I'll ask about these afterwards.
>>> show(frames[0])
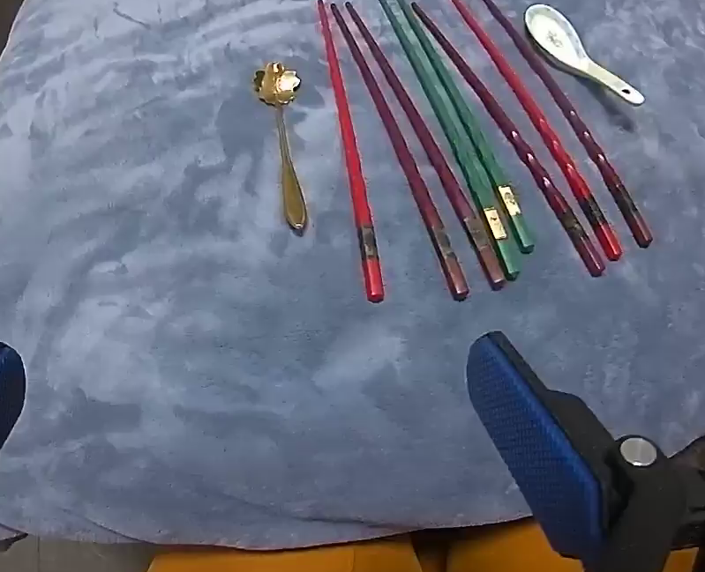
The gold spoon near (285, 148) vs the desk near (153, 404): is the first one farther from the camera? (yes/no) yes
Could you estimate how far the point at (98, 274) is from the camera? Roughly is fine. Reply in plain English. It's roughly 26 centimetres from the lens.
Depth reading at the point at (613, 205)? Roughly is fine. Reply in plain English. Maybe 29 centimetres.
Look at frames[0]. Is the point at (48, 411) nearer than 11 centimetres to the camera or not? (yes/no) no
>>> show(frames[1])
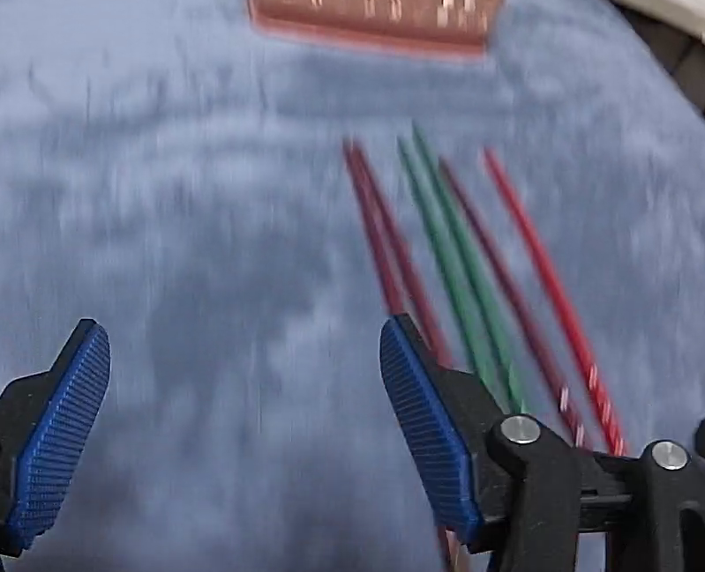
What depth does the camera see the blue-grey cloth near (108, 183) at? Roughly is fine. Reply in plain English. I'd estimate 22 centimetres.
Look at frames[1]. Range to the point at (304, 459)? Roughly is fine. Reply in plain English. The camera is 19 centimetres from the point at (304, 459).
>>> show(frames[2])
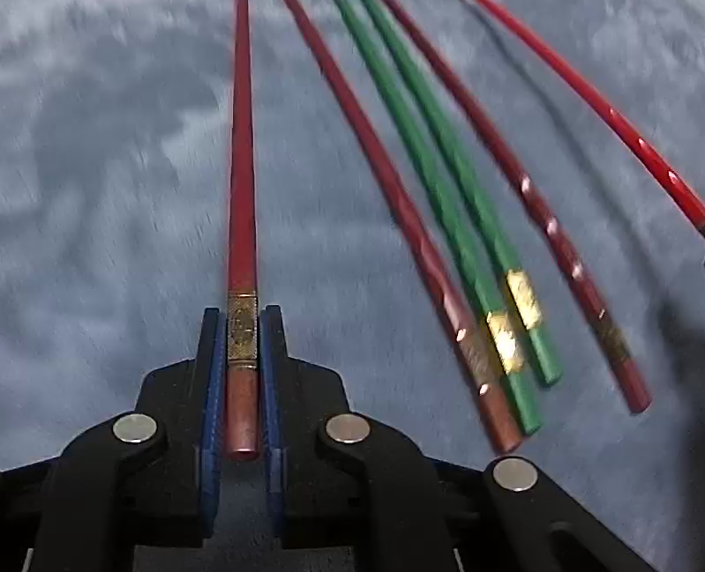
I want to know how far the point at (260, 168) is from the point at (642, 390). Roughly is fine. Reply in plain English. approx 16 centimetres
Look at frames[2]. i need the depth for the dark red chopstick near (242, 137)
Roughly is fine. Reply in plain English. Maybe 18 centimetres.
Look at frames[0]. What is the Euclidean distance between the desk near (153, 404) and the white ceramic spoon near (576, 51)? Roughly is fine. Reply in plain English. Straight line: 35 centimetres.
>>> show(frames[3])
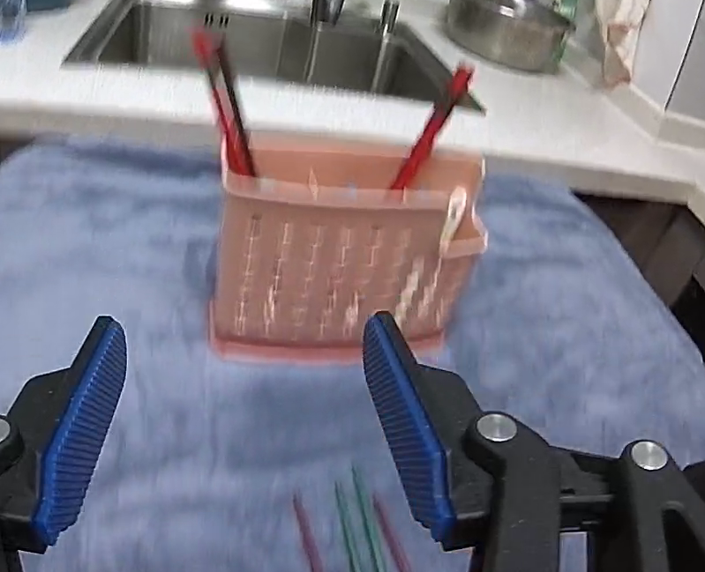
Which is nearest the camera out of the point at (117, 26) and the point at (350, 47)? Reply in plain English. the point at (117, 26)
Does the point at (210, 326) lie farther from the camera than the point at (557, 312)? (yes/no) no
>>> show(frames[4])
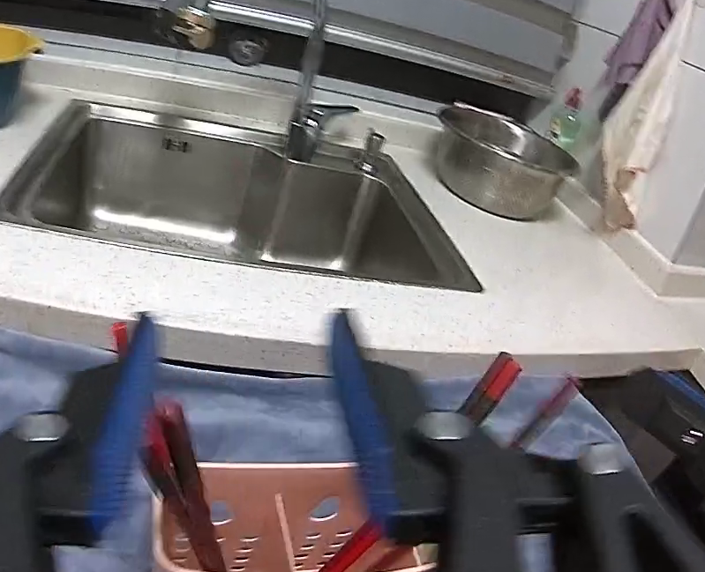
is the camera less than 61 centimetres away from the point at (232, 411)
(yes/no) yes
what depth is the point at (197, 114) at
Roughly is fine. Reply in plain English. Roughly 88 centimetres.
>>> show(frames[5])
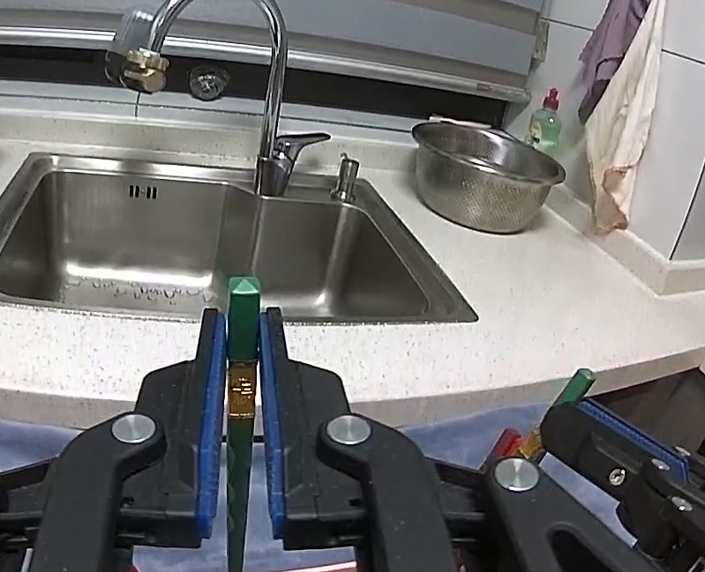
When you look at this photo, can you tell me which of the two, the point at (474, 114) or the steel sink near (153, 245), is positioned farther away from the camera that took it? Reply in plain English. The point at (474, 114) is further.
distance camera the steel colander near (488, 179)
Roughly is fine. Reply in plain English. Roughly 80 centimetres.
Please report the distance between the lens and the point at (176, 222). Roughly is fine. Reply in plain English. That's 84 centimetres.
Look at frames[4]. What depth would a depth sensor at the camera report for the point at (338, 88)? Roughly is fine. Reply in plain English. I'd say 100 centimetres.
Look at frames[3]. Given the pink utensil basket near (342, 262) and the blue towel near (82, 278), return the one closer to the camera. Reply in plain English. The pink utensil basket is nearer the lens.
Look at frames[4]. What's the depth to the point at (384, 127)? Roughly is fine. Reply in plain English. Roughly 100 centimetres from the viewpoint.
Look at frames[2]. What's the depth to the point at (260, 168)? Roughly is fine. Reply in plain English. Somewhere near 18 centimetres.
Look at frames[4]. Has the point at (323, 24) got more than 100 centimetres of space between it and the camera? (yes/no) no
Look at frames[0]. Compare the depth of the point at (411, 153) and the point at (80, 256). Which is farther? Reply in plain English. The point at (411, 153), it's more distant.
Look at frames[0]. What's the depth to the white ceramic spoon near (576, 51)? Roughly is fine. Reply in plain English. Close to 34 centimetres.
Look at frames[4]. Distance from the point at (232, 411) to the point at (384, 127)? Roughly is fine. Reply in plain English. Straight line: 70 centimetres.
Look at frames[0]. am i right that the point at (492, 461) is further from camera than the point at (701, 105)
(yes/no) no
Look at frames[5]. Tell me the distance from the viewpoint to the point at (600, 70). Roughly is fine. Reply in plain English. Depth: 80 centimetres.
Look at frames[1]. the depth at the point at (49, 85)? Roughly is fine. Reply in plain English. 25 centimetres, roughly.
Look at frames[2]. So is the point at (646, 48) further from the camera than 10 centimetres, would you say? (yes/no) yes
